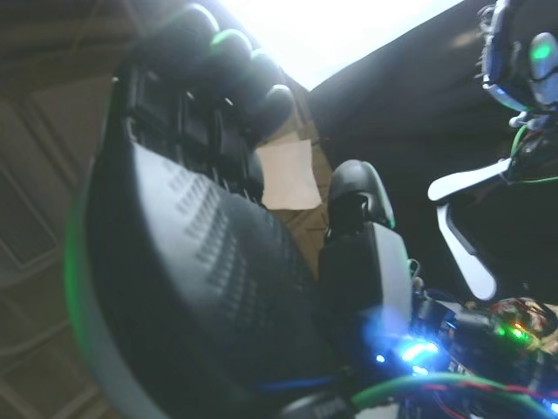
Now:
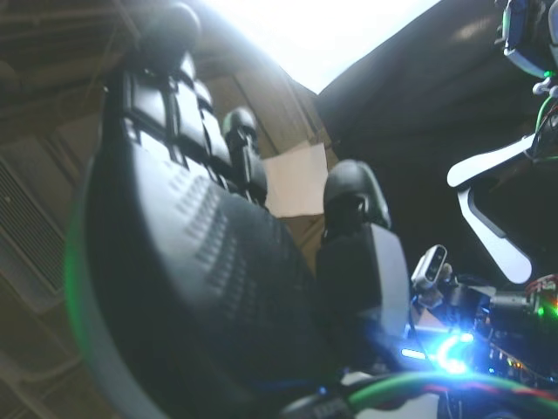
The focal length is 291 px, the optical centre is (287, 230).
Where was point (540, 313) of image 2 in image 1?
[501, 333]
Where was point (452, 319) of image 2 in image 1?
[418, 332]
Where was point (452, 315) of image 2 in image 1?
[418, 327]
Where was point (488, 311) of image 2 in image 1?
[453, 325]
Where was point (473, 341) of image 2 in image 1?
[437, 352]
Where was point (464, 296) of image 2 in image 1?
[431, 310]
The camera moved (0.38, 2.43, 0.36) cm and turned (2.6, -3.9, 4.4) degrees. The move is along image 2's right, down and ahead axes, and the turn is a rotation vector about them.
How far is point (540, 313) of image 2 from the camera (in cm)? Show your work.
In image 1: (501, 333)
Lens distortion: too large to triangulate
Estimated depth: about 28.7 cm
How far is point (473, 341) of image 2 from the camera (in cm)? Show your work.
In image 1: (437, 352)
Lens distortion: small
Corrected for the turn = (437, 352) rotated by (-2.6, 3.9, -4.4) degrees = (477, 360)
Shift in y = 360 - 341 = 19 px
Pixels from centre = 360 - 230 = 130 px
Depth = (focal length * move down - pixels from centre * move ahead) / shift = (291 * 2.43 - 130 * 0.36) / 19 = (707.13 - 46.8) / 19 = 660.33 / 19 = 34.8 cm
